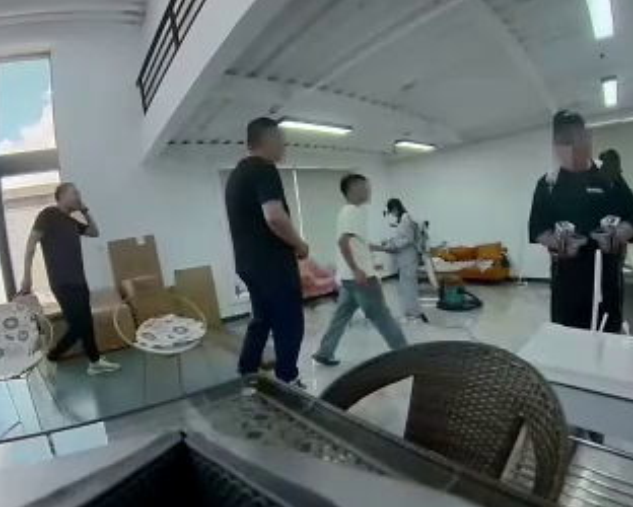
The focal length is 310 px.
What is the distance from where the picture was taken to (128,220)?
3.427 m

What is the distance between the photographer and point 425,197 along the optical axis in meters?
5.852

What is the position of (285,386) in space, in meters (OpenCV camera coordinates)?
(-0.049, 0.256, 0.574)

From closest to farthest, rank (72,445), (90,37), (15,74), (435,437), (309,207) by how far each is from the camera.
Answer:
(72,445), (435,437), (15,74), (90,37), (309,207)

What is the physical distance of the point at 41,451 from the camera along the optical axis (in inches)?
11.62

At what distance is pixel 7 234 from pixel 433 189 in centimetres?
664.0

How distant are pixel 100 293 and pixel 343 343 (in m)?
2.763

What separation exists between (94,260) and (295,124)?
291.9 cm

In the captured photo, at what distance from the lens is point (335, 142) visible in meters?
5.383

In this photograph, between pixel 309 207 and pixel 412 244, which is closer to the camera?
pixel 412 244

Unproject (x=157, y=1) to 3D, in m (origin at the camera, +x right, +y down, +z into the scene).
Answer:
(-1.604, -3.181, 2.883)

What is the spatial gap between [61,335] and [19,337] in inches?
48.73

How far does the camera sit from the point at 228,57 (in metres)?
1.945

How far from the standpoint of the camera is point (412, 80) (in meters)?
3.430

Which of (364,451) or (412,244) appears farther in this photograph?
(412,244)

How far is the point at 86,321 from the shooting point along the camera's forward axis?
77.22 inches

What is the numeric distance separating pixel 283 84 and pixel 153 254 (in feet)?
8.079

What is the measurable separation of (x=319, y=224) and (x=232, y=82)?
10.671ft

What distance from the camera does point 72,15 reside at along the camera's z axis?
2644 mm

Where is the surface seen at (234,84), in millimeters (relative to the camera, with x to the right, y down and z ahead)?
(-647, -1573, 2620)

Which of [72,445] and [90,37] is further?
[90,37]

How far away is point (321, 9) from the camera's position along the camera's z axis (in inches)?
77.95

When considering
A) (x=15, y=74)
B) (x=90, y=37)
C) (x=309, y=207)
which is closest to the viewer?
(x=15, y=74)
